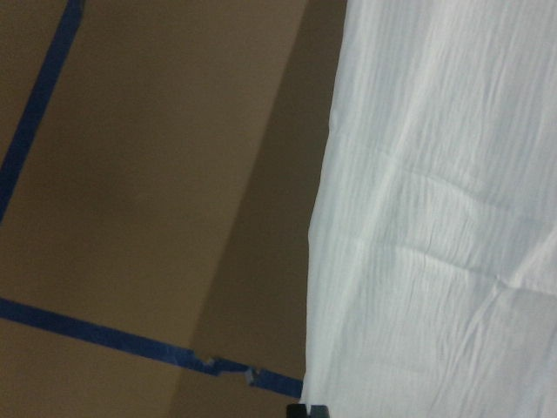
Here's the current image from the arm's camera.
Estimate the real-world distance between the surface at (x=265, y=344) and the surface at (x=479, y=87). (in inches)
About 7.5 in
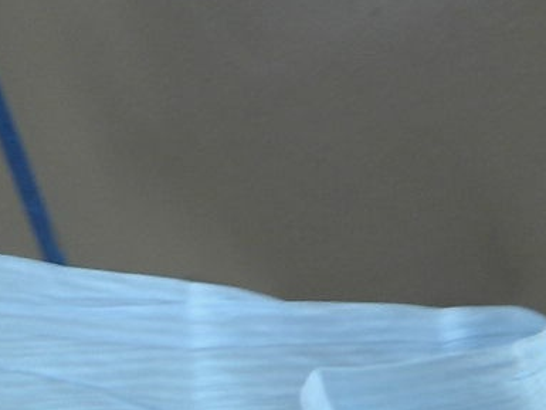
Estimate the real-world distance between the surface at (x=14, y=21) and the surface at (x=533, y=105). (in inches)
About 7.9 in
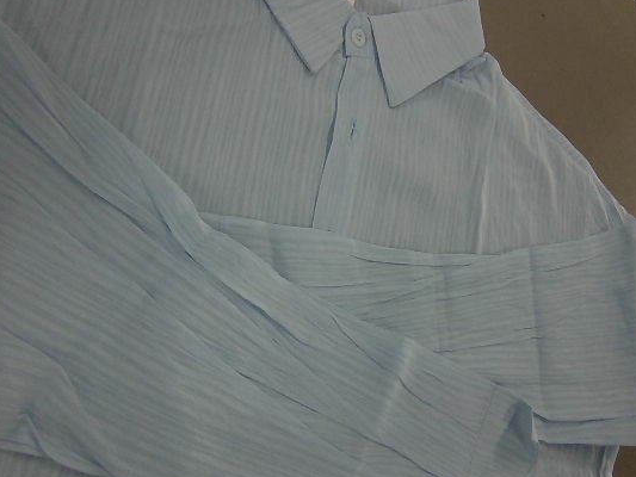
Estimate the real-world distance between the surface at (x=180, y=422) and the surface at (x=542, y=251). (in inches)
About 11.7 in
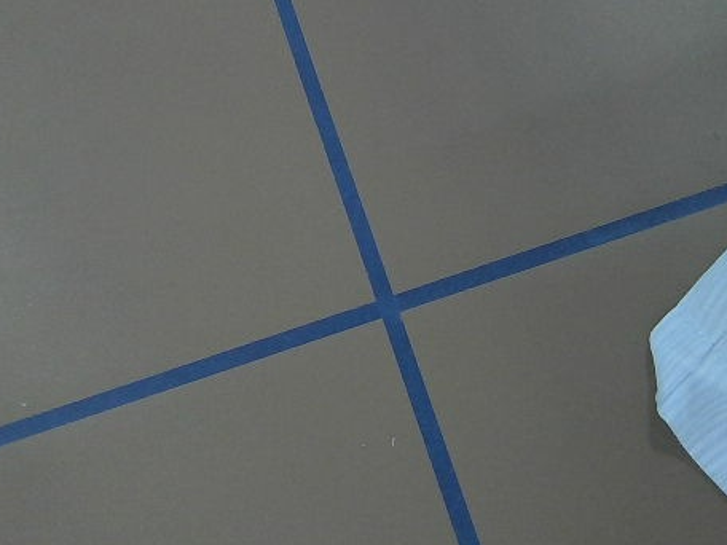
Estimate the real-world distance between the surface at (x=437, y=451) and the surface at (x=134, y=196). (in inches)
About 8.7 in
